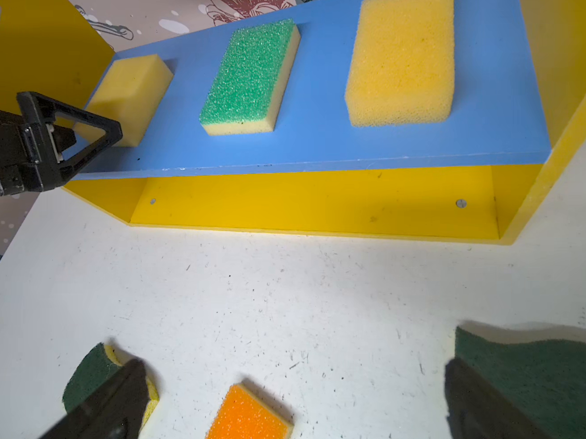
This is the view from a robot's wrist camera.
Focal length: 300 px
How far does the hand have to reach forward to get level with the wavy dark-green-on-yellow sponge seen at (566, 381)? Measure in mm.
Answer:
76 millimetres
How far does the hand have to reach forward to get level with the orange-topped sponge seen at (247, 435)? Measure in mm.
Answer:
94 millimetres
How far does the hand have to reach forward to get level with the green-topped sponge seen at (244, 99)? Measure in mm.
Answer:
207 millimetres
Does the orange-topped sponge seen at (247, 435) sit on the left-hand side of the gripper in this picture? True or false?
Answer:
true
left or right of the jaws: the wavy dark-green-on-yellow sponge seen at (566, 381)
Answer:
right
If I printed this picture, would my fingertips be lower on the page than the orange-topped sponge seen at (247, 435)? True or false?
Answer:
false
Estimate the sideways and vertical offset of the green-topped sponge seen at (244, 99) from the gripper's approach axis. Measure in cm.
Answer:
left: 4.0 centimetres, up: 4.4 centimetres
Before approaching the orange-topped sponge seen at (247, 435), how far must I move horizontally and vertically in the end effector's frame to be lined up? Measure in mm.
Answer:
left: 41 millimetres, down: 215 millimetres
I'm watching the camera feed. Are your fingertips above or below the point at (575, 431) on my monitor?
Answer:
above
